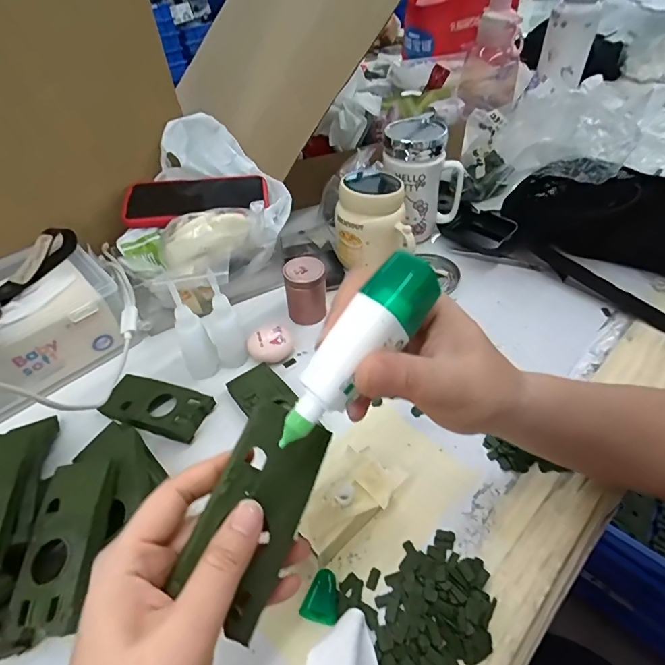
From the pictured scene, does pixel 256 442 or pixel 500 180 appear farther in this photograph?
pixel 500 180

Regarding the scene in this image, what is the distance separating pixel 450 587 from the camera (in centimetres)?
28.6

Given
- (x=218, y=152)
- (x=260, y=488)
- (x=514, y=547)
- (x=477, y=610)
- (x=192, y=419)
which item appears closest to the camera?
(x=260, y=488)

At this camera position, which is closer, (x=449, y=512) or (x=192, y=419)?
(x=449, y=512)

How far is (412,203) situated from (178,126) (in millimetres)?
311

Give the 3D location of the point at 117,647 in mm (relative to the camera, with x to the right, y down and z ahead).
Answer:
(-81, 119, 157)

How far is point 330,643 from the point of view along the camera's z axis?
25.5 cm

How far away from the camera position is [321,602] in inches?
11.17

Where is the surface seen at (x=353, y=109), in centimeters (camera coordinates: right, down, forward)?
(3.1, -33.1, 61.7)

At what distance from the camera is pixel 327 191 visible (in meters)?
0.571

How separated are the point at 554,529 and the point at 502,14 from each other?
80.1cm

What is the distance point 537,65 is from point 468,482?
1118 millimetres

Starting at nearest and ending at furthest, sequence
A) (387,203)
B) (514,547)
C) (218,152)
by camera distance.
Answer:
(514,547), (387,203), (218,152)

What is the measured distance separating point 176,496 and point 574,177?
0.518 metres

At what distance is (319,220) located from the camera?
0.617 meters

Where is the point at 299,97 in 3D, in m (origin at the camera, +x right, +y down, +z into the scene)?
(-0.044, -0.314, 0.554)

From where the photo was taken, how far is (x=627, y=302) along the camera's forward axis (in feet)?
1.566

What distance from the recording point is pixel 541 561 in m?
0.304

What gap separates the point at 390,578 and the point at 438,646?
0.159ft

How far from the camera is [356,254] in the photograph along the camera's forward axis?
50.7 centimetres

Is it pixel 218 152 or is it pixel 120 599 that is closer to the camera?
pixel 120 599

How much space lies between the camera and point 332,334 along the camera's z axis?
0.588 feet

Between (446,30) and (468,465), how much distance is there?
967mm
